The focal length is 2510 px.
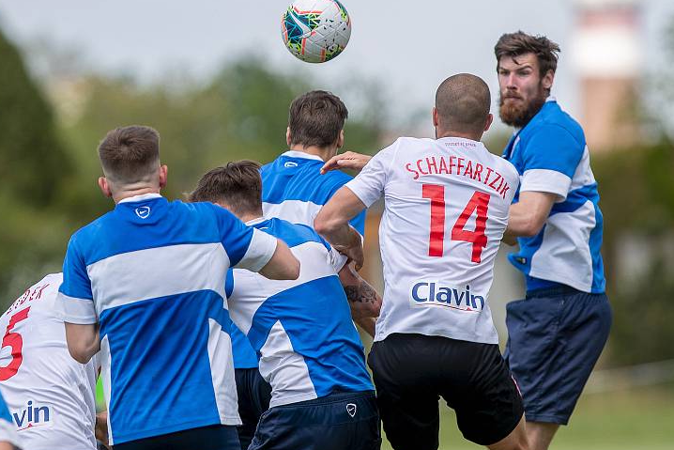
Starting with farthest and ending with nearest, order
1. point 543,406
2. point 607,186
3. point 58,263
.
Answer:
point 607,186 → point 58,263 → point 543,406

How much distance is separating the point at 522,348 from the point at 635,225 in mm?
58719

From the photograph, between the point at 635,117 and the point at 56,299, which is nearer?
the point at 56,299

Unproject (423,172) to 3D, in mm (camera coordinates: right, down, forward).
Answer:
(459, -278, 13273)

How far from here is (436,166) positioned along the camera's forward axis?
13.3 metres

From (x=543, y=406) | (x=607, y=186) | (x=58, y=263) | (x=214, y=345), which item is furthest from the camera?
(x=607, y=186)

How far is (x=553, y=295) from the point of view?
1627 cm

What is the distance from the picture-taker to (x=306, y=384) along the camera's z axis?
43.6ft

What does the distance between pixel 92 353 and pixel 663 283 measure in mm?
56400

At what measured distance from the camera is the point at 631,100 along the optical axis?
7819 cm

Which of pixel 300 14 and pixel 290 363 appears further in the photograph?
pixel 300 14

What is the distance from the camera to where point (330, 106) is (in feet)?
49.2

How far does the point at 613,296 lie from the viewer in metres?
68.6

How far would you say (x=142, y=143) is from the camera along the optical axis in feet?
39.1

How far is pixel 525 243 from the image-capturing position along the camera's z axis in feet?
53.5

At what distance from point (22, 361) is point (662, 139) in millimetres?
64750

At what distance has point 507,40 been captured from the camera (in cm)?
1629

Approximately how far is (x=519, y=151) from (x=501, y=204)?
8.31 ft

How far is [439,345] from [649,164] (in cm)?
6396

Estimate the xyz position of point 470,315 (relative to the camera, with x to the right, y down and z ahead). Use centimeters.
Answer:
(70, 47, 1310)

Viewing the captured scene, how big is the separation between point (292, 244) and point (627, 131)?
66.7 meters

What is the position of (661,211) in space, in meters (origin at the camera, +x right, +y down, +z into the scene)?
(9.76, -0.40, 75.64)

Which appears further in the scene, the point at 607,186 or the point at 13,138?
the point at 607,186
